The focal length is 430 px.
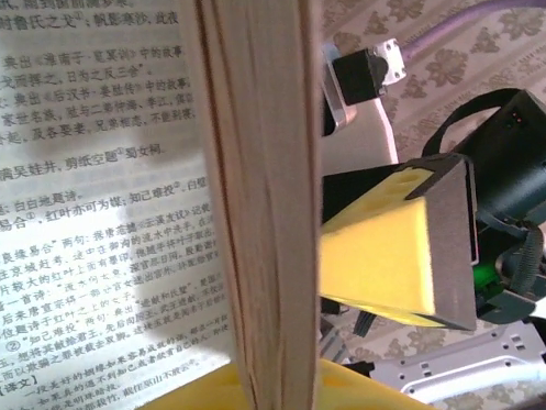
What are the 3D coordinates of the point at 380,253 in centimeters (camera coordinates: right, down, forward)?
(3.0, 1.4, 11.9)

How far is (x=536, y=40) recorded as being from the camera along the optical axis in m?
0.71

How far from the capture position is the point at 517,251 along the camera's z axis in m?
0.27

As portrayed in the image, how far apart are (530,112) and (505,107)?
16 mm

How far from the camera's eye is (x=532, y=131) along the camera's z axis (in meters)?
0.21

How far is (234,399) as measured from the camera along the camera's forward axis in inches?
2.79

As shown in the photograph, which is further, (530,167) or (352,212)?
(530,167)

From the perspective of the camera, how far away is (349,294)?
4.78 inches

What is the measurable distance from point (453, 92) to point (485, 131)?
59.2cm

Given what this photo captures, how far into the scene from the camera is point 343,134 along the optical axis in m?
0.21

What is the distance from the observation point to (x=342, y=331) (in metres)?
0.87

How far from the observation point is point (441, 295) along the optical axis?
0.12m

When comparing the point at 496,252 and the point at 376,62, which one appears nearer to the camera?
the point at 376,62

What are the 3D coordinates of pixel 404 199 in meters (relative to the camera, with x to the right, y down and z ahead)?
(0.038, -0.002, 0.124)

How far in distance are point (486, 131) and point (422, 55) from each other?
24.20 inches

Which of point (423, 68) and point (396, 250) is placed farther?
point (423, 68)

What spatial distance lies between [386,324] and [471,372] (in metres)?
0.37
